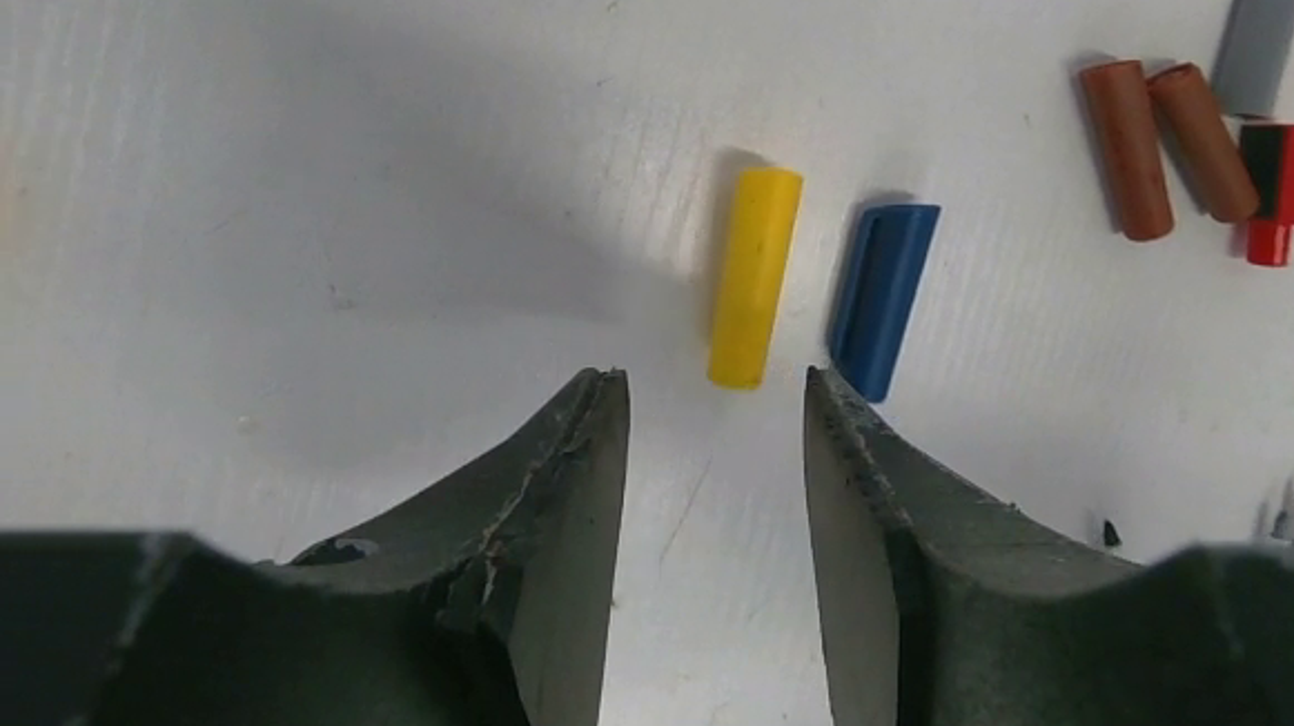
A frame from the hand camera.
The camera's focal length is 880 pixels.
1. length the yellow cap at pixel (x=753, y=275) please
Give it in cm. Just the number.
4.2
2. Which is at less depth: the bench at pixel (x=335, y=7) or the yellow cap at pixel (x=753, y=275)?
bench
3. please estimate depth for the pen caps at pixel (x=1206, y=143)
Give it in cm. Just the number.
19.2
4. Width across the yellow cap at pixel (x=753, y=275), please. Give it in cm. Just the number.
1.2
